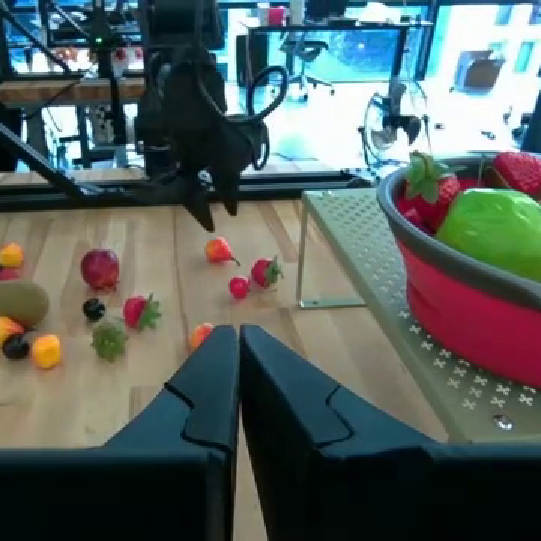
> Could you tell me the width of the red fruit near x=99, y=263, in mm?
45
> Estimate depth: the red fruit near x=99, y=263. [mm]
582
> nearer the camera? the dark fruit near x=92, y=307 or the green apple
green apple
> For the log: distance between the green apple near x=499, y=227 and the red fruit near x=99, y=263, in mm?
424
